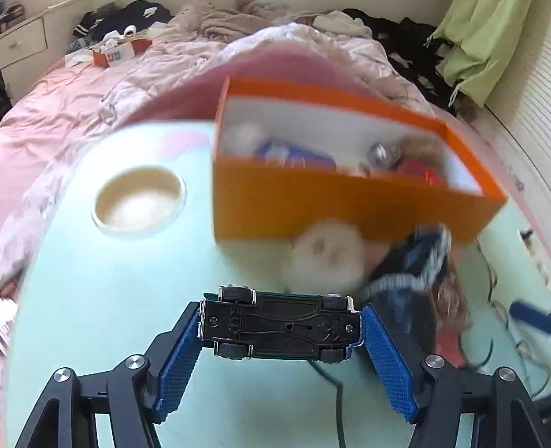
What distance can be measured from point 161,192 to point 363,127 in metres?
0.20

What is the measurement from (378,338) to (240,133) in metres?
0.19

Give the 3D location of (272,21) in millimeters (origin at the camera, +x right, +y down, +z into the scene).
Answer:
(-19, -837, 890)

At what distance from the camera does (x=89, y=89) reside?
23.99 inches

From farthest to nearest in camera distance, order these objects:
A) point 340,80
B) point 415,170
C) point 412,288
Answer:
point 340,80 > point 415,170 > point 412,288

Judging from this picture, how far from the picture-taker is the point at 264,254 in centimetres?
17.9

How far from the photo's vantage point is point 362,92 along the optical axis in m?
0.32

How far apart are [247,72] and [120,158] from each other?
18.4 cm

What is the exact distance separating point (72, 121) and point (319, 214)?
2.290ft

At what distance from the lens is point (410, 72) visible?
0.96 metres

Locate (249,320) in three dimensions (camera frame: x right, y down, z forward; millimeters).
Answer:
(-10, 36, 97)

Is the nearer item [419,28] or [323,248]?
[323,248]

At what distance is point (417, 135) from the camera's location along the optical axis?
261 millimetres

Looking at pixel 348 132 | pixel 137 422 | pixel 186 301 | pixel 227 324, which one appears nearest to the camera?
pixel 137 422

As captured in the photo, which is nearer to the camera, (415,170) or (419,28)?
(415,170)

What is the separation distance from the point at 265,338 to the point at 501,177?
38.00 inches

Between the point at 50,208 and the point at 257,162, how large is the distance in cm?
39.9

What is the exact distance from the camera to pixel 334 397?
0.400 feet

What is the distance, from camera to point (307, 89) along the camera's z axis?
0.749 ft

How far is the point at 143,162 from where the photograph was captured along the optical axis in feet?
0.73

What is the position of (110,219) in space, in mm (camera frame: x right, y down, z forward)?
(-125, -5, 179)

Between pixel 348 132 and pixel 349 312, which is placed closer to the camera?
pixel 349 312

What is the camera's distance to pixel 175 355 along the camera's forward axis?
76 millimetres
